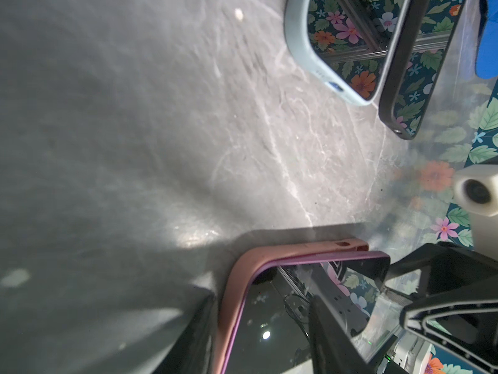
right of the claw: the case at [233, 284]?
no
How much up-down offset separates the case at [233, 284] from the TCP's approach line in the tool frame?
up: 1.1 cm
